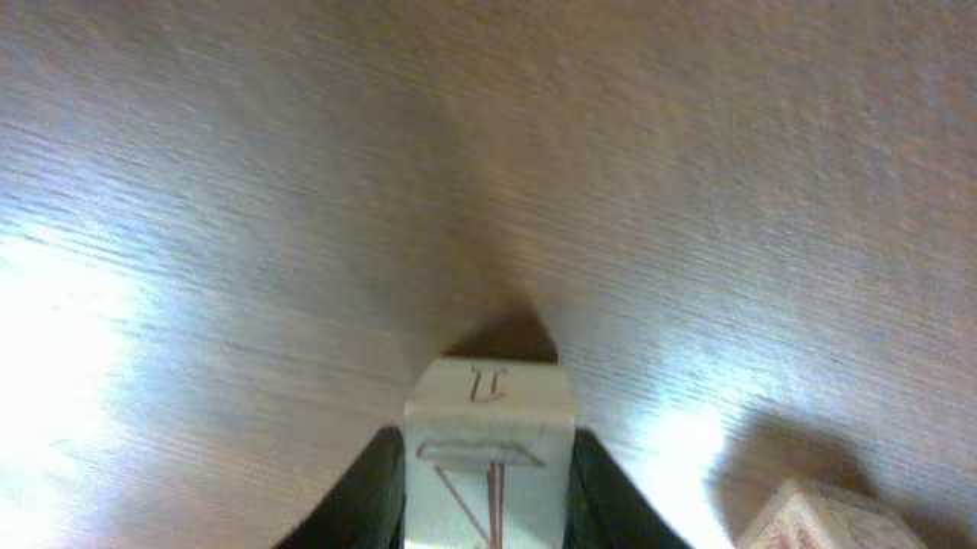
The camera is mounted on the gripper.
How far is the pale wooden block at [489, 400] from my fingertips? About 0.014 m
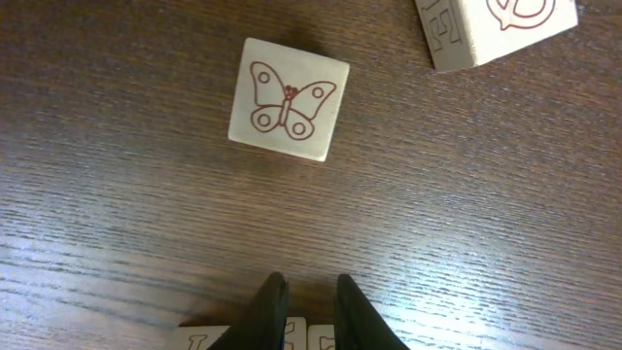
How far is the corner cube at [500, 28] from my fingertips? About 0.093 m
